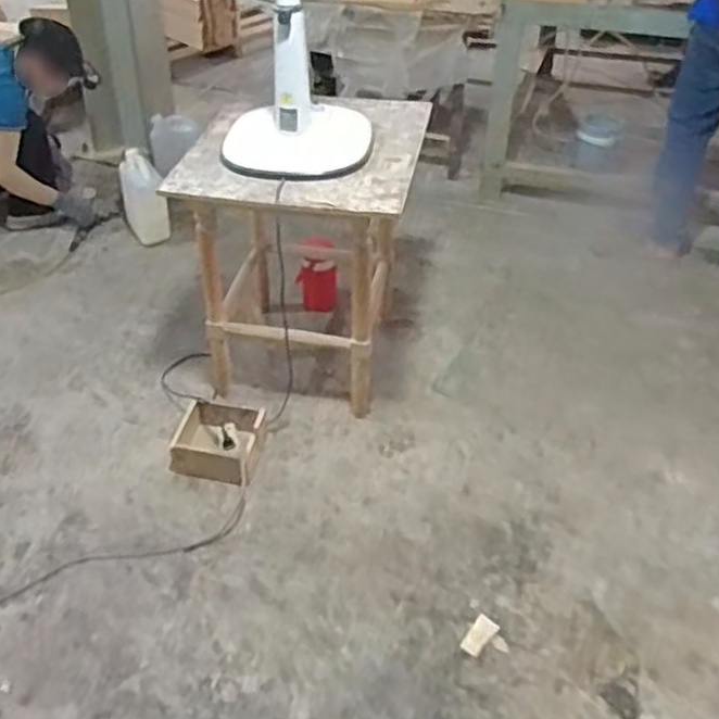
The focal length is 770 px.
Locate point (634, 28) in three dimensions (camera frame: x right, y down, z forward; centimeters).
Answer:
(82.8, -100.4, 227.2)

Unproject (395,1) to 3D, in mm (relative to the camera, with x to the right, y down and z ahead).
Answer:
(121, -1203, 2453)

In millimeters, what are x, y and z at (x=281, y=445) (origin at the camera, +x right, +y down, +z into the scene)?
(-199, 201, 1963)

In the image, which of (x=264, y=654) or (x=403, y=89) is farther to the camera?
(x=403, y=89)

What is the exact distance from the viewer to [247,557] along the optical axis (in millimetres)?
1748

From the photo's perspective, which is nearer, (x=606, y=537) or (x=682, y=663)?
(x=682, y=663)

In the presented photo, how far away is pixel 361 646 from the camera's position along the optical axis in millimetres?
1611

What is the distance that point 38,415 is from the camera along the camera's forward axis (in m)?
2.078

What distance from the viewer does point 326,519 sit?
1.828m

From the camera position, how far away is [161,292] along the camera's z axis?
2.419m

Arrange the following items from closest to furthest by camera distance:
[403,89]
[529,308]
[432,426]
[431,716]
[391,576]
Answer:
1. [431,716]
2. [391,576]
3. [432,426]
4. [529,308]
5. [403,89]

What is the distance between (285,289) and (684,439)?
1.108 m

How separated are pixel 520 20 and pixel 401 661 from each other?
1.880 meters

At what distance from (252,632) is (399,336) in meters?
0.941

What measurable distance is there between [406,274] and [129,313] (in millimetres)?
879

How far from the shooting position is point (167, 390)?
7.047 ft

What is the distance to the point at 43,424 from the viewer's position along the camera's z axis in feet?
6.748

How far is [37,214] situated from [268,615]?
5.731 feet

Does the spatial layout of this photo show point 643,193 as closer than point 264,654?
No

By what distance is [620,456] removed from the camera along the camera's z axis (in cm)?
194.8

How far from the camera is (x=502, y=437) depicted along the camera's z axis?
199.0 centimetres

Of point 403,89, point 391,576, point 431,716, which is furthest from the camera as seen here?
point 403,89

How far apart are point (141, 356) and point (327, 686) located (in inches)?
42.33
